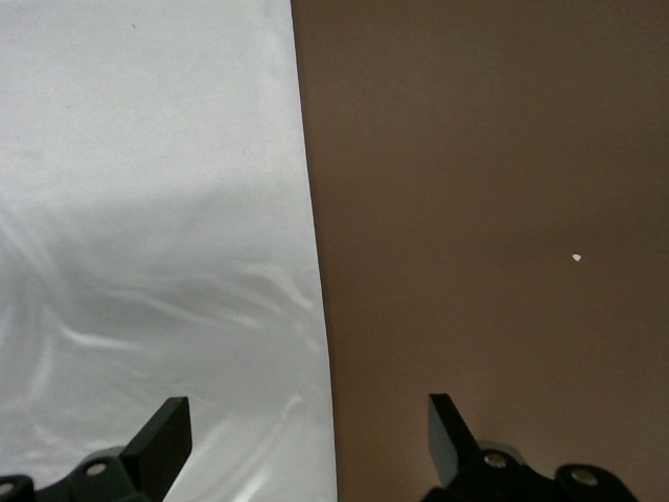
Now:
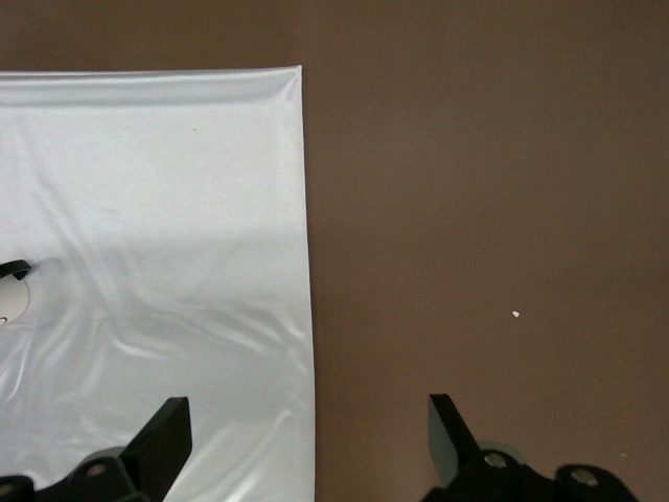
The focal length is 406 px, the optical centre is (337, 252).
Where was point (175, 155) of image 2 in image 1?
[110, 66]
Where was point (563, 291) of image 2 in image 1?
[638, 225]
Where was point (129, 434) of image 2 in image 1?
[101, 440]
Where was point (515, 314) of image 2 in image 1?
[576, 257]
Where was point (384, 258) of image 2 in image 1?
[411, 197]
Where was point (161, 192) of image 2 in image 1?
[98, 123]
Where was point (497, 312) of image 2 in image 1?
[551, 257]
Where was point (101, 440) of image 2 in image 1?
[67, 451]
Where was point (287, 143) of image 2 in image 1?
[271, 40]
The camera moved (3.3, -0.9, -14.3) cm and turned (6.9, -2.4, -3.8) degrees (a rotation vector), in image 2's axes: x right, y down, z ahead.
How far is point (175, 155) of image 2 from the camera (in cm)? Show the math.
Match in image 1: (110, 66)
Lens distortion: small
With the camera's turn undone = (110, 66) rotated by (-6.9, 2.4, 3.8) degrees = (152, 113)
Disparity in y = 113 − 155 = -42 px
Pixels from centre = 113 − 252 = -139 px
Depth = (focal length × move down − pixels from centre × move ahead) / disparity = (406 × (-0.9) − (-139) × (-14.3)) / (-42) = (-365.4 − 1987.7) / (-42) = -2353.1 / (-42) = 56.0 cm
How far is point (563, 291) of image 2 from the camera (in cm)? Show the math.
Match in image 1: (638, 225)
Lens distortion: small
With the camera's turn undone = (638, 225) rotated by (-6.9, 2.4, 3.8) degrees = (665, 295)
Disparity in x = 665 − 563 = 102 px
Pixels from centre = 665 − 337 = 328 px
Depth = (focal length × move right − pixels from centre × move ahead) / disparity = (406 × 3.3 − 328 × (-14.3)) / 102 = (1339.8 − (-4690.4)) / 102 = 6030.2 / 102 = 59.1 cm
